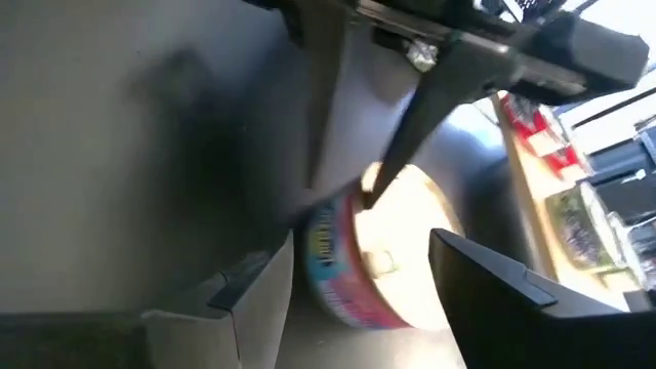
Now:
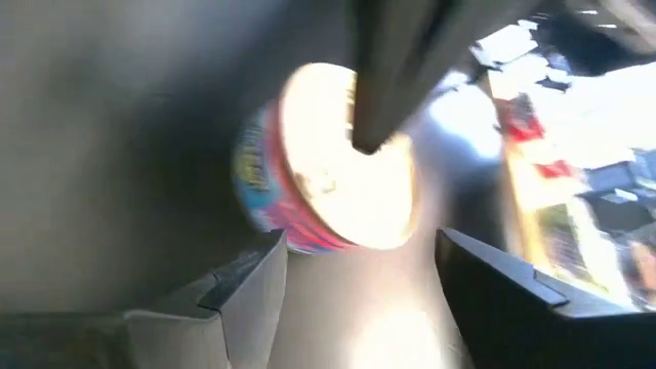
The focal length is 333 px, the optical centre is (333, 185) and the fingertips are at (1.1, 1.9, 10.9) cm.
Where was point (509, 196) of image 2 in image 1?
[522, 189]
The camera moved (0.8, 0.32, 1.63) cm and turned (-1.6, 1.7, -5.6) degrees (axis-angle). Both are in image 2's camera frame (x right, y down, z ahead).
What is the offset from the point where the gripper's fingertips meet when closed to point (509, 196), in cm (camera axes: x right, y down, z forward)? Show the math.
In image 1: (522, 189)
Lens distortion: small
With the camera's turn undone = (522, 189) rotated by (1.6, -1.7, 5.6) degrees = (508, 197)
Shift in x = 508 - 509 = -1 px, too small to triangulate
Estimated depth ~ 32.0 cm
Right of the camera ~ 17.1 cm
Down from the camera ~ 1.0 cm
From the fingertips = (right, down, depth) - fingertips = (17.1, 1.0, 32.0) - (1.1, 1.9, 10.9) = (16.0, -0.9, 21.1) cm
Would the fingertips close on that exact spot? no
